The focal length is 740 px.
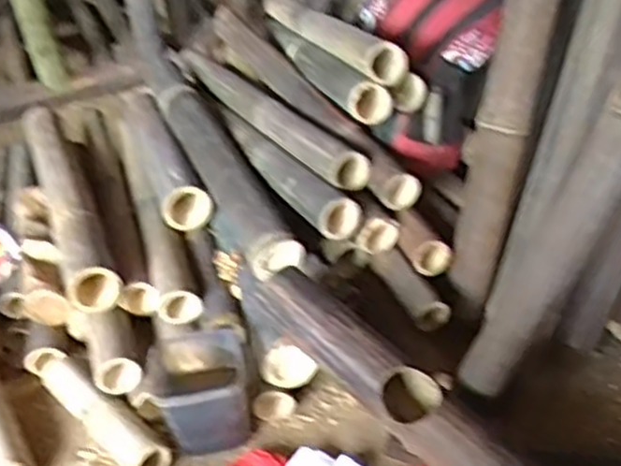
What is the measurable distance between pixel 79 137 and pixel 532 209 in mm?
920

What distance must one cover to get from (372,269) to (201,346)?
0.889 ft

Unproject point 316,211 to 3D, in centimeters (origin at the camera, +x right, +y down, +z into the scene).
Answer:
(0.8, -2.8, 100.1)

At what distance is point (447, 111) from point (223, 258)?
0.408 m

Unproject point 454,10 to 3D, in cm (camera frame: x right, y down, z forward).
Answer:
(24.3, -37.3, 124.8)

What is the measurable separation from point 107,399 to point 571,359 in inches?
23.95

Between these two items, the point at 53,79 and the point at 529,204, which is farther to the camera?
the point at 53,79

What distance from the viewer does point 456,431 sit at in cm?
77.3

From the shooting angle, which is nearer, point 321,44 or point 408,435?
point 408,435

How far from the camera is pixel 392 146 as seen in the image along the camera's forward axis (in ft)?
3.600

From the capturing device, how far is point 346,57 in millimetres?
1096

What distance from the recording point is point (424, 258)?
98.4cm

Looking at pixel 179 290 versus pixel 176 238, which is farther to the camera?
pixel 176 238

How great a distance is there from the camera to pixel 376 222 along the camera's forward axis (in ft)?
3.311

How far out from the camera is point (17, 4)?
5.406 ft

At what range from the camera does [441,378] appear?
90.9cm

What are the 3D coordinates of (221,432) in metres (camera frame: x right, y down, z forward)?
(-0.110, 0.246, 0.918)

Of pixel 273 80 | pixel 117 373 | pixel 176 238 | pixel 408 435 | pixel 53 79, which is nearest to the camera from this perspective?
pixel 408 435

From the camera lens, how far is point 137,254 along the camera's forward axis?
108.9cm

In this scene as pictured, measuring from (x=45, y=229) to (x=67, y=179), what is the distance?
8.7 centimetres

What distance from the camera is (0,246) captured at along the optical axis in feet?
3.869

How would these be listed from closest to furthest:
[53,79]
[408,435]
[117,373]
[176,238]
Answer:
[408,435]
[117,373]
[176,238]
[53,79]

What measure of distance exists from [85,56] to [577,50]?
147.5 centimetres
